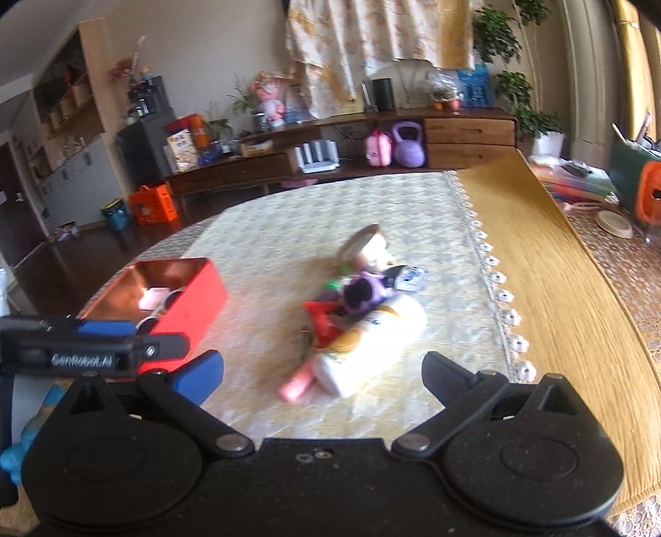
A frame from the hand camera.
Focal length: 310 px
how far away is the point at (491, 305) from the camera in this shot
30.0 cm.

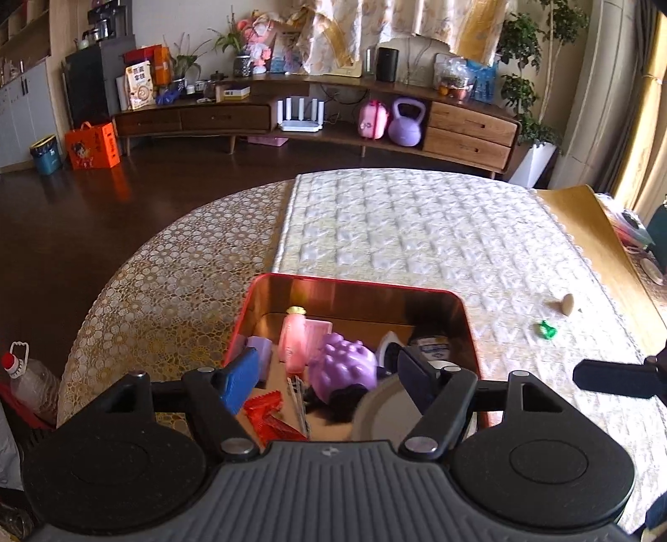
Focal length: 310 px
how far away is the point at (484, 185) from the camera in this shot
58.0 cm.

